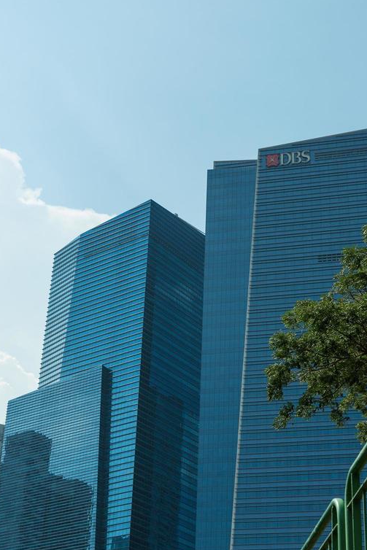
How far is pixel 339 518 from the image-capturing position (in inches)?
271

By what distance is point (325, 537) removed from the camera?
7.30 meters

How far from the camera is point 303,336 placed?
20.4 m

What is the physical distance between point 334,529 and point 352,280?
14065mm

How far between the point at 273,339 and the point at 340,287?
201 cm

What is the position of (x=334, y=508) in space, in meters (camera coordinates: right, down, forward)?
(1.19, 1.84, 7.01)

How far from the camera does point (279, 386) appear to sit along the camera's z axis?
2102cm

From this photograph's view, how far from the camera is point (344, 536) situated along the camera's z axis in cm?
678

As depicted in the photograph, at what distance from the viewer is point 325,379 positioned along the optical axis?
19.8 meters

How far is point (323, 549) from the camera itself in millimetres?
7246

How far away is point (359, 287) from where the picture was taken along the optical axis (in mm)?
20589

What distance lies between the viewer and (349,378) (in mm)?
19704

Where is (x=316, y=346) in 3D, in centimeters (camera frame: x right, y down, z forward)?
(295, 160, 1983)

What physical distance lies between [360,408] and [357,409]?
1170mm

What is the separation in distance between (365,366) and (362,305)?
1.40 meters

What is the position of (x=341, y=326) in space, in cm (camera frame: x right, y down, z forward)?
(344, 112, 1947)
